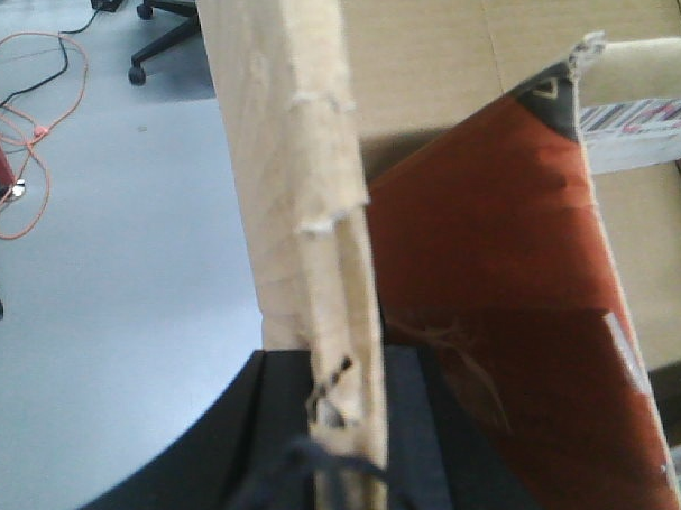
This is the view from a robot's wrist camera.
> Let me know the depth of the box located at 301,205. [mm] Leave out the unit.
88
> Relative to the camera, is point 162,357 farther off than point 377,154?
yes
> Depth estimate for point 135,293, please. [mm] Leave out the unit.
1061
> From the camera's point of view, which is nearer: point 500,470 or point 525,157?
point 500,470
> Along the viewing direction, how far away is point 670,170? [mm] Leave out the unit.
321
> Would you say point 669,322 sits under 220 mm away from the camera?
no
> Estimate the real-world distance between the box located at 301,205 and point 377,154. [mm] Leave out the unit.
205
